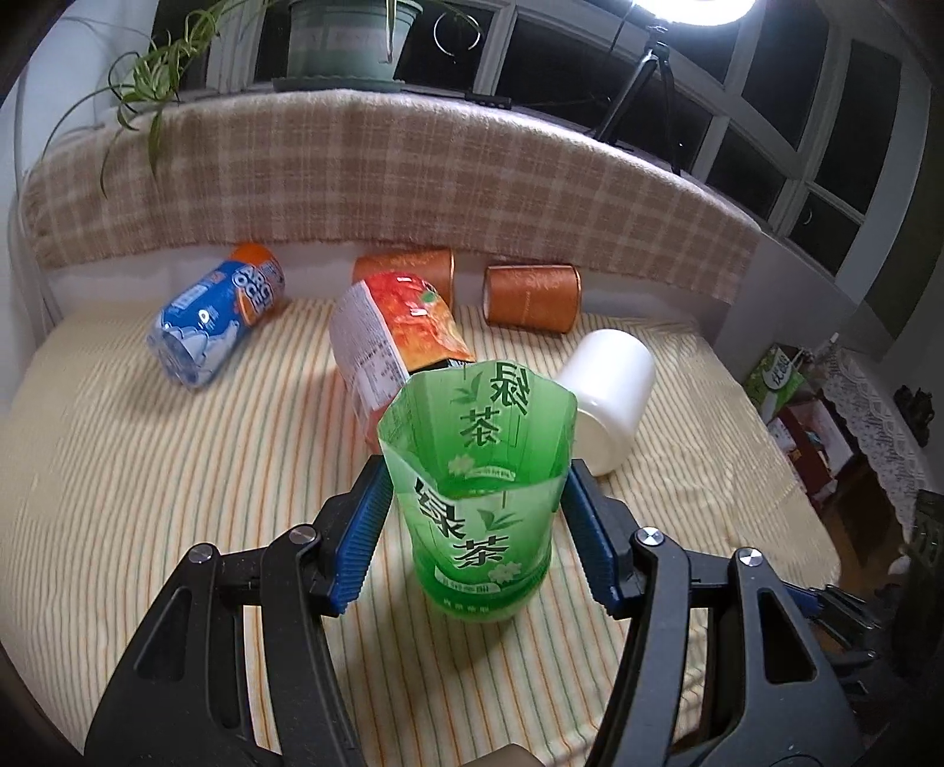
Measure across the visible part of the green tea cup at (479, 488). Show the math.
True span ≈ 4.9 cm
Endpoints: (389, 476), (559, 500)
Apparent span = √((559 − 389)² + (500 − 476)²) = 172 px
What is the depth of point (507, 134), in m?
0.250
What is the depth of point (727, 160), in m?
1.023
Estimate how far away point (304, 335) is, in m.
0.283
